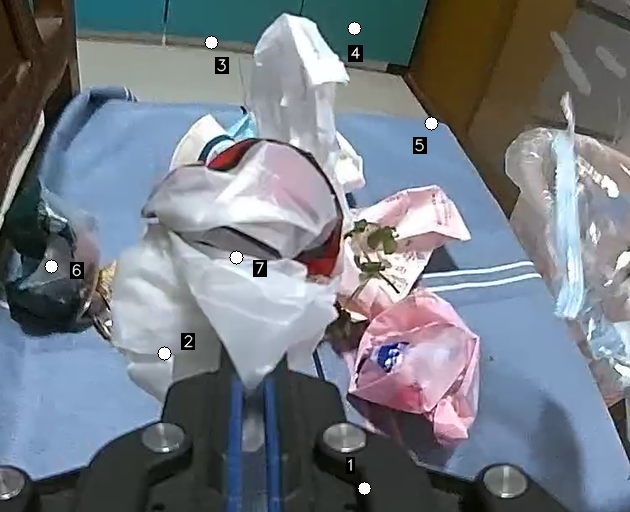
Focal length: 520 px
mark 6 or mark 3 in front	Mark 6
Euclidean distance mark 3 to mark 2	63.6 in
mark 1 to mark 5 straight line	20.7 in
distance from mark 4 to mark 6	61.7 in
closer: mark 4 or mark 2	Mark 2
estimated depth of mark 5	21.6 in
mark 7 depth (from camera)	4.5 in
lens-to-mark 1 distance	2.7 in
